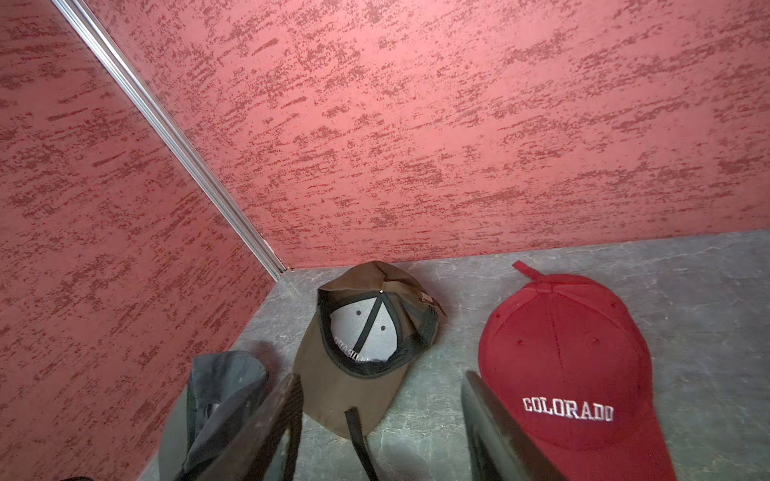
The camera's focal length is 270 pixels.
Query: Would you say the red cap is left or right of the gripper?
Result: right
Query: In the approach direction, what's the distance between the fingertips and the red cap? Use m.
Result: 0.127
